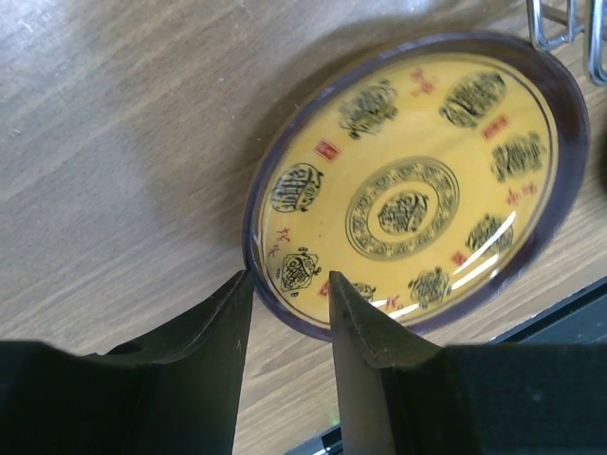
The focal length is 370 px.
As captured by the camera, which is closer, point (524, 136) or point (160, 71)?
point (160, 71)

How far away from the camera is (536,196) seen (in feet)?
0.592

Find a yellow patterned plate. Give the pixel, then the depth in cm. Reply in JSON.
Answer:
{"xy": [408, 203], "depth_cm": 16.8}

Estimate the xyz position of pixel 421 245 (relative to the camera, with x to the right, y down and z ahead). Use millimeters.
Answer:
(57, 6, 185)

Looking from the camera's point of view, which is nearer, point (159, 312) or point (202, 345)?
point (202, 345)

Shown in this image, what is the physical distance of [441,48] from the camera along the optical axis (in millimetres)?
128

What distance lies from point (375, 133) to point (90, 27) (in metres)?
0.098

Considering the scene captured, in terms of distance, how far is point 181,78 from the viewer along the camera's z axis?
11.9cm

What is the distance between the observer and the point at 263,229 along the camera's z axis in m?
0.150

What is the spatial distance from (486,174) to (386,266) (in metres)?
0.063

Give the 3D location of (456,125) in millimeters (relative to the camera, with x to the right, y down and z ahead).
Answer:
(61, -43, 150)

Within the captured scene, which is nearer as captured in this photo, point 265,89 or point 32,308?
point 265,89

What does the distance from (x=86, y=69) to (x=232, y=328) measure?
89mm

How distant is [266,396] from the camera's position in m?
0.236

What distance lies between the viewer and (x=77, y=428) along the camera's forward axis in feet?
0.141

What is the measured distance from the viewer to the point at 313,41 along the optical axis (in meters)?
0.124

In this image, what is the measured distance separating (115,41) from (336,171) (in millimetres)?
85

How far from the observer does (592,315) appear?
30.4cm
